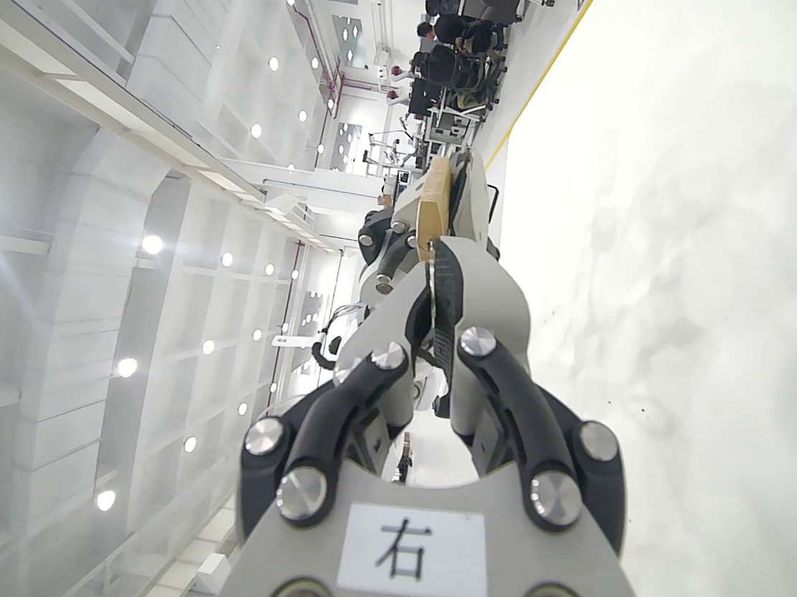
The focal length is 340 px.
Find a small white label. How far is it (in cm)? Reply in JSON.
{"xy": [395, 550], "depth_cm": 6.4}
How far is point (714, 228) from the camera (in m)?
0.21
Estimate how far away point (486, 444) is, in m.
0.10
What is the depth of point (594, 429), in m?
0.09
